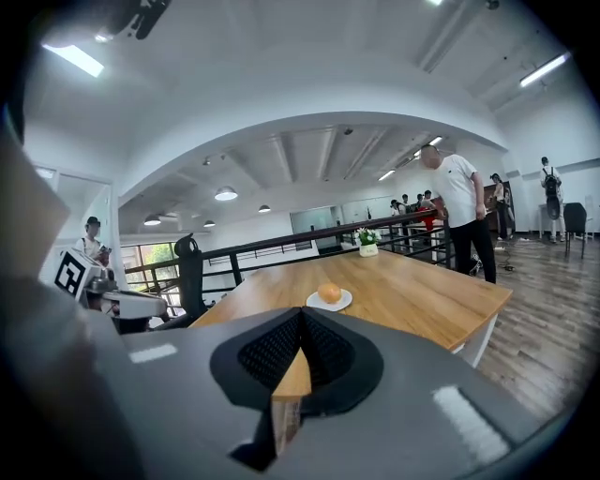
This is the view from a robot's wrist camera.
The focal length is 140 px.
The estimated depth of the point at (395, 324) from the camera is 27 centimetres.
Along the camera's viewing axis, the point at (291, 162) is 496 centimetres out.
The point at (252, 183) sits 561 centimetres from the camera.
The extra depth of the point at (204, 221) over the point at (338, 298) is 574 centimetres.
Seen from the camera, the point at (251, 190) lies at a depth of 613 centimetres.
In camera coordinates, the point at (209, 217) has a depth of 632 centimetres.
